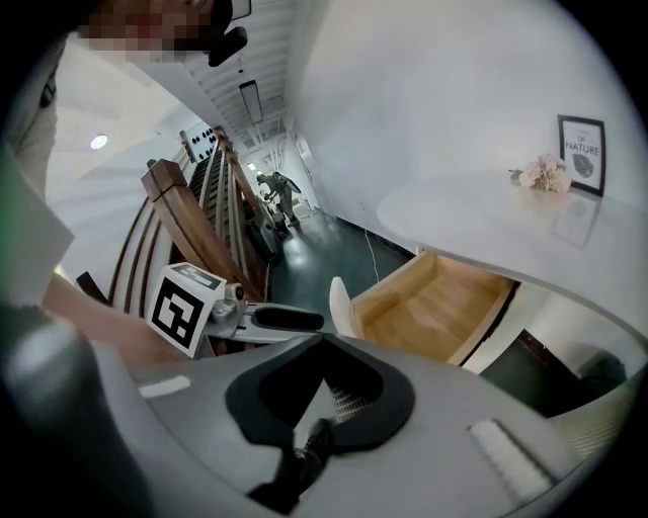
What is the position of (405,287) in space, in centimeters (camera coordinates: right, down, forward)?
(20.3, 7.4, 35.8)

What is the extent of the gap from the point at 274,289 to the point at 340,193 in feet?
5.246

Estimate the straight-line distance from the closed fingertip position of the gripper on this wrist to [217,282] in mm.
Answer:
129

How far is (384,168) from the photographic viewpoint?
1009 mm

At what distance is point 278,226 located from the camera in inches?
139.93

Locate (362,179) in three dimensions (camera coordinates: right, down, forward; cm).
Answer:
(36.8, -77.9, 137.5)

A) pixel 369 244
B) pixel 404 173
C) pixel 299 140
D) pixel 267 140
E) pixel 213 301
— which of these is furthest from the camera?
pixel 267 140

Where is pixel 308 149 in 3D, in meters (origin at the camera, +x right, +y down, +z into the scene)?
(-0.309, -1.993, 2.413)

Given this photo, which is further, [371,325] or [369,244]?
[369,244]

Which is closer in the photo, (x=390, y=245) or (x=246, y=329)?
(x=246, y=329)

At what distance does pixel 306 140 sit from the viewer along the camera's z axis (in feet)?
7.370

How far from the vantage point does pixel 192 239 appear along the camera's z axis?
1.954ft

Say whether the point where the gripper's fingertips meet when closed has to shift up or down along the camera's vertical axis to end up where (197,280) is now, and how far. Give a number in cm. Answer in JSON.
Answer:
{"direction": "up", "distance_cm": 3.1}

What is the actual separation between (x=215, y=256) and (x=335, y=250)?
1475 millimetres

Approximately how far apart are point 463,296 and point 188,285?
500mm

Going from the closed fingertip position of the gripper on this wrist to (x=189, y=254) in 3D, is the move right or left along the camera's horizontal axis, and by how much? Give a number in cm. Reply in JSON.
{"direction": "left", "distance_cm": 67.2}

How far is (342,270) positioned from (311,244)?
0.994m

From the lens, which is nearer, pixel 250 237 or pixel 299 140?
pixel 250 237

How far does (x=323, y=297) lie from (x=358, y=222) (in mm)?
1158

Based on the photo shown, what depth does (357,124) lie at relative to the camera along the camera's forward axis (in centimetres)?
97.2

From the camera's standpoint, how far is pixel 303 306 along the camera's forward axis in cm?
135.8

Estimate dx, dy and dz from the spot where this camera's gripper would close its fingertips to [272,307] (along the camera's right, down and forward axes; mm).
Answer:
(-64, 12, 88)

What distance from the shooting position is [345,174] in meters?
1.648

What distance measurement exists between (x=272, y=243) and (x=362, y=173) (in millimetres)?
1554

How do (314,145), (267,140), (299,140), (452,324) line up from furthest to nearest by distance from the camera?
(267,140)
(299,140)
(314,145)
(452,324)

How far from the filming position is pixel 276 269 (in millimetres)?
2108

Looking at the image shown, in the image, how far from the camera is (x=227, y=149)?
6.151ft
